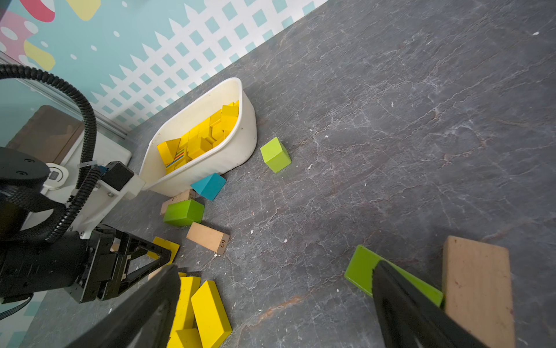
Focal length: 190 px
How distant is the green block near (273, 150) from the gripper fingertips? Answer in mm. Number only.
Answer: 192
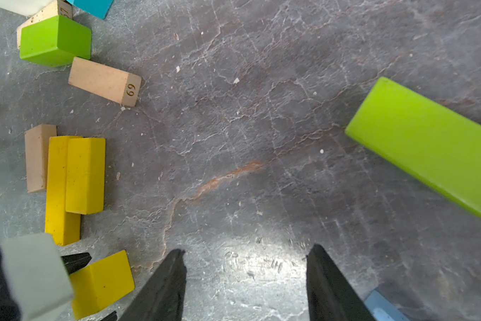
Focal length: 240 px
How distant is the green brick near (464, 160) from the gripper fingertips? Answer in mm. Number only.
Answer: 95
